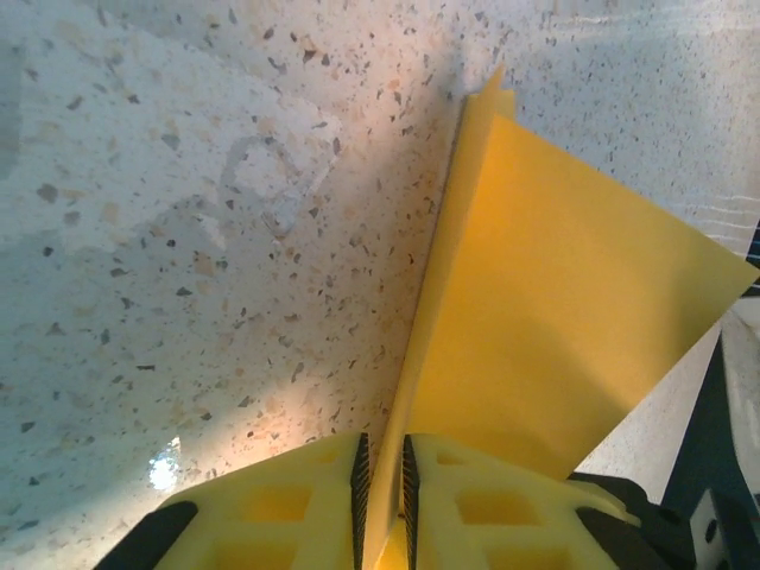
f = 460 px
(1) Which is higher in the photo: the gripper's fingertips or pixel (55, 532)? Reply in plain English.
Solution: In the photo, the gripper's fingertips appear higher than pixel (55, 532).
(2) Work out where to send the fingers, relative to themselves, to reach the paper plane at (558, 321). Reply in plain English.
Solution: 4.6 cm to the right, 0.7 cm up and 4.0 cm forward in the gripper frame.
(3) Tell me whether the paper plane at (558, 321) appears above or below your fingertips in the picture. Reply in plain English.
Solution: In the picture, the paper plane at (558, 321) is above the fingertips.
